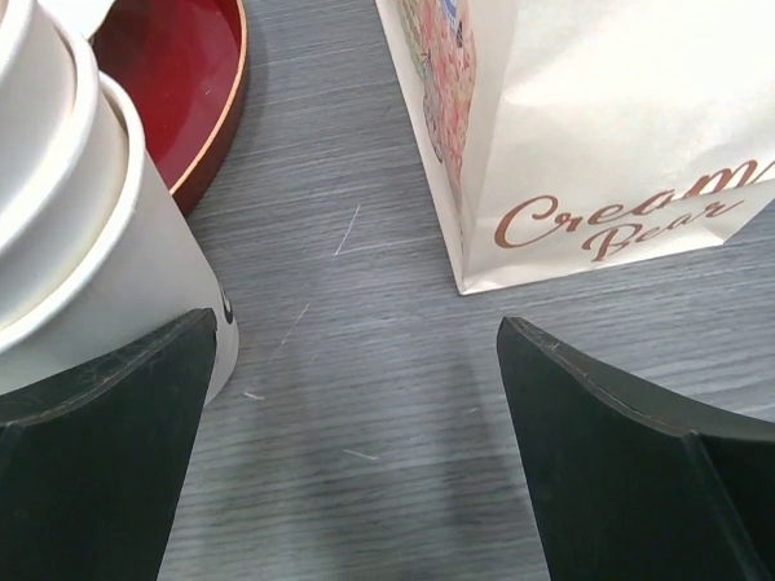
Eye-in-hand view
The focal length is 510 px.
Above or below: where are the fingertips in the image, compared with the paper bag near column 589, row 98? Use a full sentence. In the image, the fingertips are below the paper bag near column 589, row 98.
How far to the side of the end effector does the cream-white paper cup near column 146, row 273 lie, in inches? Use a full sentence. Lining my fingers up with the cream-white paper cup near column 146, row 273 takes a sideways move of 1.9 in to the left.
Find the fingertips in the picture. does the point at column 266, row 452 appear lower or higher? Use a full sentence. The point at column 266, row 452 is lower in the picture.
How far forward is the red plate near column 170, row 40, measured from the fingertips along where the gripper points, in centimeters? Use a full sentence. Looking down the gripper's axis, the fingertips are behind the red plate near column 170, row 40 by 21.1 cm.
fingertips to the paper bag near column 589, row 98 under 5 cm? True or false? False.
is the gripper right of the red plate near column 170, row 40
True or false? True.
